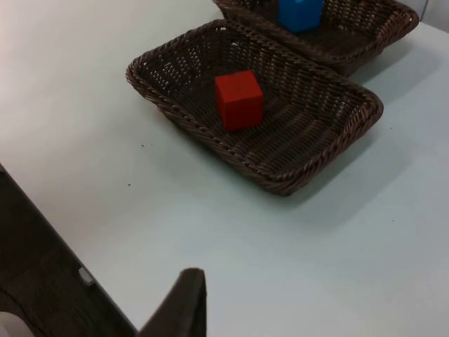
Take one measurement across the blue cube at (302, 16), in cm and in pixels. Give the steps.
True size: about 6.4 cm
Endpoints: (278, 16), (320, 16)
Size in pixels = 320 - 278 = 42 px
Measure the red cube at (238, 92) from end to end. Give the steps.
True size: about 6.8 cm
Endpoints: (234, 73), (245, 127)
Size in pixels = sqrt((245 - 234)^2 + (127 - 73)^2) = 55 px
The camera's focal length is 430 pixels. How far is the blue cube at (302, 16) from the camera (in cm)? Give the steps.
Depth = focal length * true size / size in pixels = 430 * 6.4 / 42 = 65.5 cm
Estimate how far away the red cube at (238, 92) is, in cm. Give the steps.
Depth = focal length * true size / size in pixels = 430 * 6.8 / 55 = 53.2 cm
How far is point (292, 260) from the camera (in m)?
0.435
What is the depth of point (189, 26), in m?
0.738
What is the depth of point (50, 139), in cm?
56.2
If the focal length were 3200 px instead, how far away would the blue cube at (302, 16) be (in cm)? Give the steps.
Depth = focal length * true size / size in pixels = 3200 * 6.4 / 42 = 487.6 cm
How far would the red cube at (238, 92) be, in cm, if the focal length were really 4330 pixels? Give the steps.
Depth = focal length * true size / size in pixels = 4330 * 6.8 / 55 = 535.3 cm
